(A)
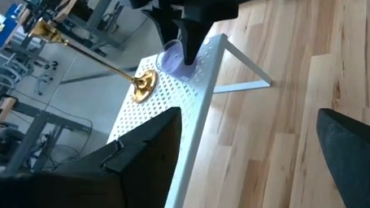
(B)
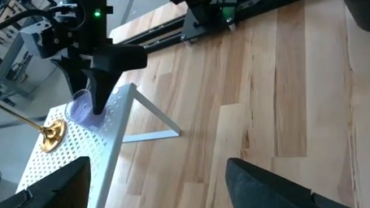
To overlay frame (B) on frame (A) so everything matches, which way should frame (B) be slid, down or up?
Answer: Up
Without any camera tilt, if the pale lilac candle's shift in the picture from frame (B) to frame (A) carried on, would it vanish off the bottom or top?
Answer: Top
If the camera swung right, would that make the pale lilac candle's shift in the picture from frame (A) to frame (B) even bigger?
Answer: Yes
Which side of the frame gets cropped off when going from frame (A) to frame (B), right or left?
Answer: Left
